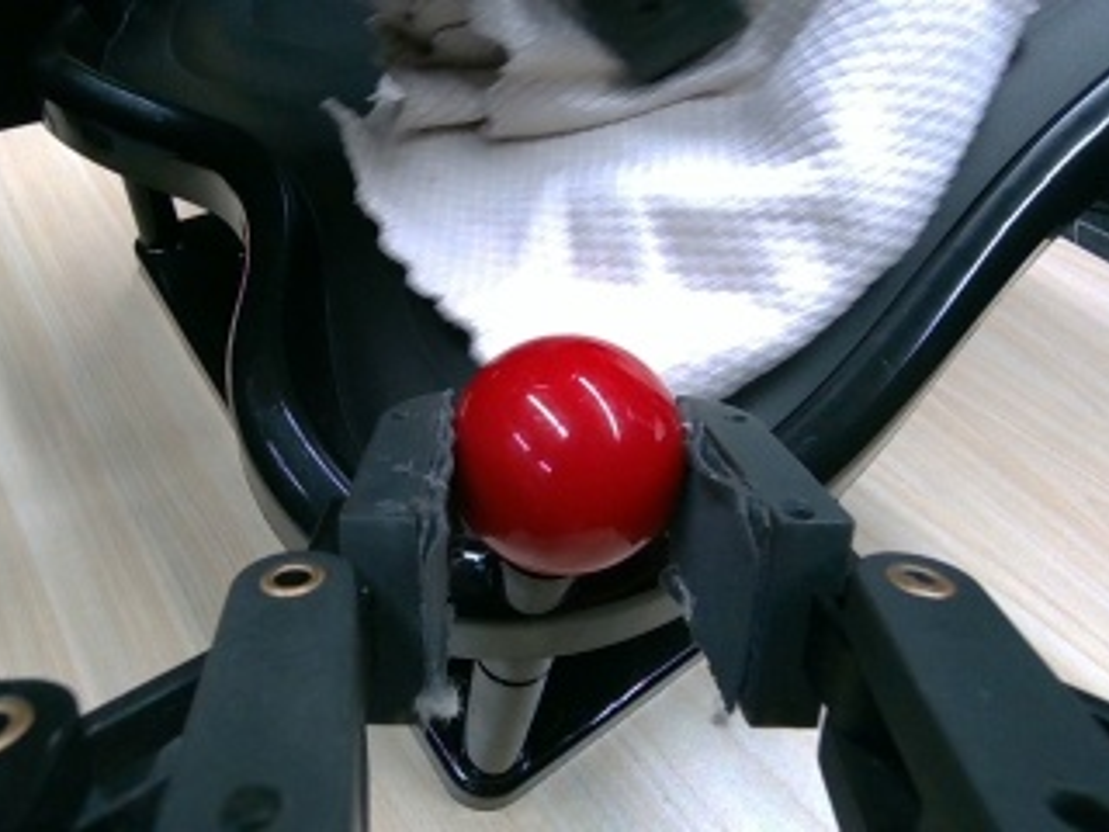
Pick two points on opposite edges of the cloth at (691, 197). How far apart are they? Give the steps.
True size: about 11.9 cm
Endpoints: (358, 197), (940, 197)
Size in pixels = 940 - 358 = 582 px
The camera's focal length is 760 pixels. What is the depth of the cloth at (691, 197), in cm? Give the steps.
Distance from the camera = focal length * true size / size in pixels = 760 * 11.9 / 582 = 15.5 cm
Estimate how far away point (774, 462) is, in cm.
8.1
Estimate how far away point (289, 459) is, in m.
0.13
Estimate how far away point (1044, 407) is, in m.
0.32
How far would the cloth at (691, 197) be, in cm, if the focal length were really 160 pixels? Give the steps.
Distance from the camera = focal length * true size / size in pixels = 160 * 11.9 / 582 = 3.3 cm
